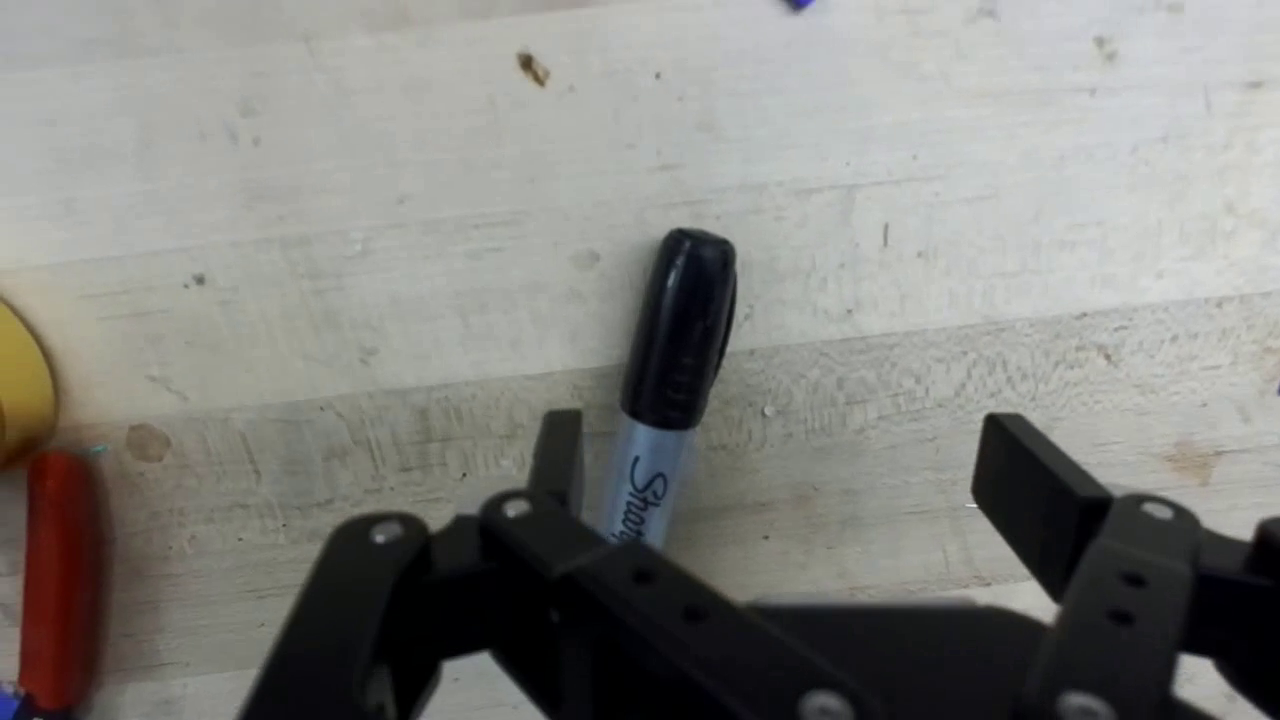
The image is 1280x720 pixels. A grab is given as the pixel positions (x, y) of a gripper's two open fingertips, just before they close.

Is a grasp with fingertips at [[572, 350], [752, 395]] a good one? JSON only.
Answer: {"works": true}

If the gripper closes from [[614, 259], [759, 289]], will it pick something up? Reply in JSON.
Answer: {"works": true}

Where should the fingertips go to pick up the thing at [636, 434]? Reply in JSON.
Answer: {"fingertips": [[583, 360], [741, 393]]}

